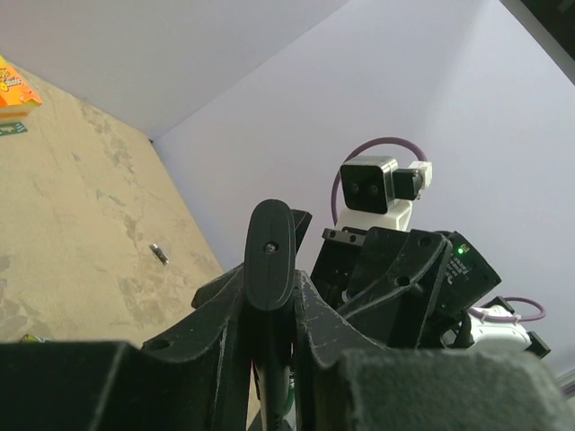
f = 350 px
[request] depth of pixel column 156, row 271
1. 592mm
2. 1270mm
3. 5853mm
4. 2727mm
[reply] 1.
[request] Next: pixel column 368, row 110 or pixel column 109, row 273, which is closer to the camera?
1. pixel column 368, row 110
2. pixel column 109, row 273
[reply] 2.
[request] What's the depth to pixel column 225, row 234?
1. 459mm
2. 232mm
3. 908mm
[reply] 3.
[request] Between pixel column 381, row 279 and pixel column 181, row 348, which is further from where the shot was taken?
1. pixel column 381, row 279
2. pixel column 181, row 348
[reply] 1.
